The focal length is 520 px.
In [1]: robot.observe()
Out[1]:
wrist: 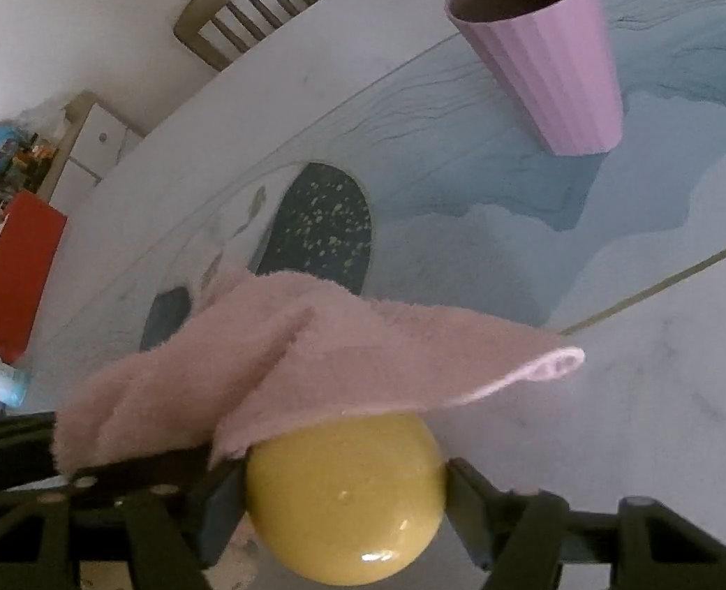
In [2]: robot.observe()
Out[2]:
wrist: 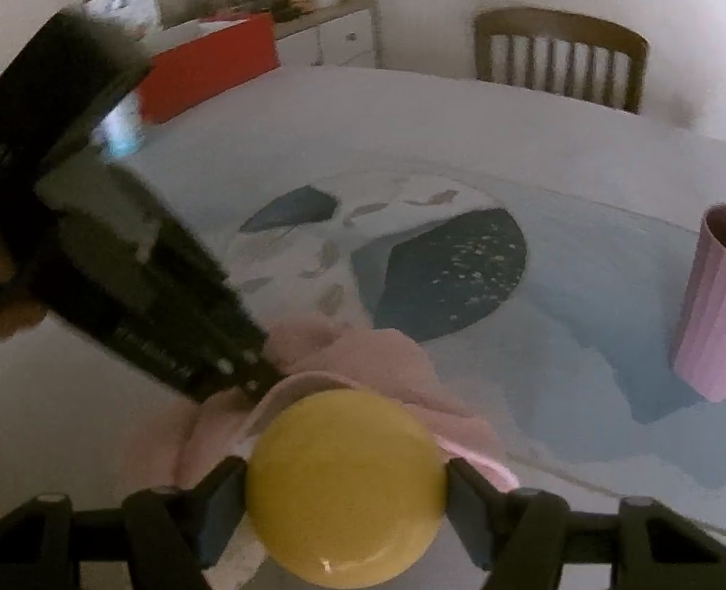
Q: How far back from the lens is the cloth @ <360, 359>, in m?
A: 0.234m
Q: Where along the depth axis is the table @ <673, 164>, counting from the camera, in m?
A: 0.523m
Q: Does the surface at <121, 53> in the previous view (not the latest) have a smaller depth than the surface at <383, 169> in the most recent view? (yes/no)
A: no
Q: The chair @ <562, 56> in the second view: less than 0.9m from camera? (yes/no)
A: no
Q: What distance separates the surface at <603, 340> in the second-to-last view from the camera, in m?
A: 0.218m
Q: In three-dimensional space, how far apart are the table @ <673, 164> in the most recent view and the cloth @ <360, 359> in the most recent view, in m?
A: 0.505m
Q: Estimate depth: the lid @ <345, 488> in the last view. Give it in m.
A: 0.115m
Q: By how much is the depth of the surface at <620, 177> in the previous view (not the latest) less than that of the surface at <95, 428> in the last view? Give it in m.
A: 0.051m
